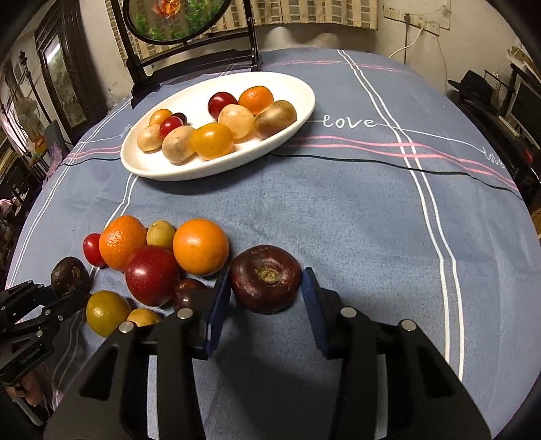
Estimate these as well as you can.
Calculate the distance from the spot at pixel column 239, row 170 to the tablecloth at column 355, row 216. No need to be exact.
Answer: 4 inches.
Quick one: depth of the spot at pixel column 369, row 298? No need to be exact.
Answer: 4 inches.
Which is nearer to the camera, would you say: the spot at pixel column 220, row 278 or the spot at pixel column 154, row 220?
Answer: The spot at pixel column 220, row 278.
